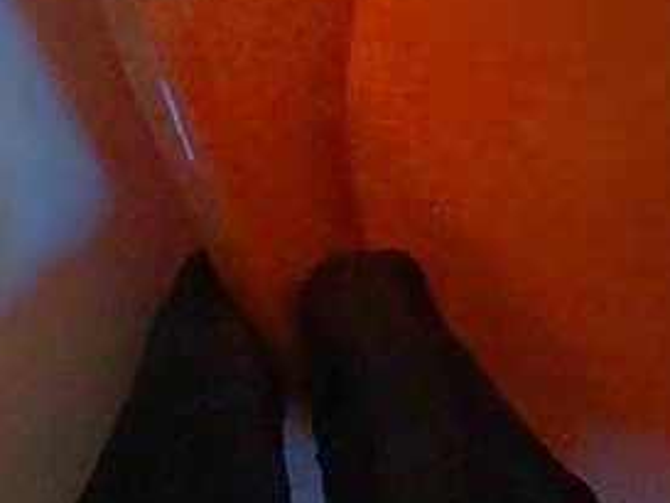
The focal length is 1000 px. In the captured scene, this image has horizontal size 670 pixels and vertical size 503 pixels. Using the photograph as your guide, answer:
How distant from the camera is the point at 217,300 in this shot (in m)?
0.08

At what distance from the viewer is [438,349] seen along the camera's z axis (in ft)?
0.25

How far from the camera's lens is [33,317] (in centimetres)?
8.2

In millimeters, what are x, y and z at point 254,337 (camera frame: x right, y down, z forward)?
(-7, 7, 79)

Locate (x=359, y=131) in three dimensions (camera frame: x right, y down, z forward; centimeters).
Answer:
(0.2, -1.2, 10.3)

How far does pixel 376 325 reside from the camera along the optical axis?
3.04 inches

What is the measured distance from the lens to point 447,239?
99 millimetres

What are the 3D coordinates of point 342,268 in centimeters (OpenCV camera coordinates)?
(0.0, 0.1, 8.3)

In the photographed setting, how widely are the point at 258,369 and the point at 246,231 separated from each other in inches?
0.60

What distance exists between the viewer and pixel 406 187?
0.333 ft

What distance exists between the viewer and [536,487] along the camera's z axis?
0.222 ft

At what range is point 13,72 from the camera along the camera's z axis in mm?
82

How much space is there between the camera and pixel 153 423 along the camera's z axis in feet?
0.23
